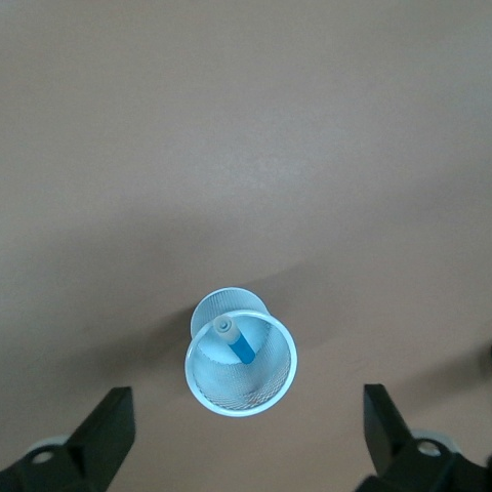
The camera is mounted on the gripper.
gripper has to go right for the blue marker @ column 226, row 327? (yes/no)
no
how far ahead along the gripper direction is the light blue cup @ column 239, row 371
~22.2 centimetres
How much approach distance remains between the fingertips and the blue marker @ column 226, row 327?
~13.1 centimetres
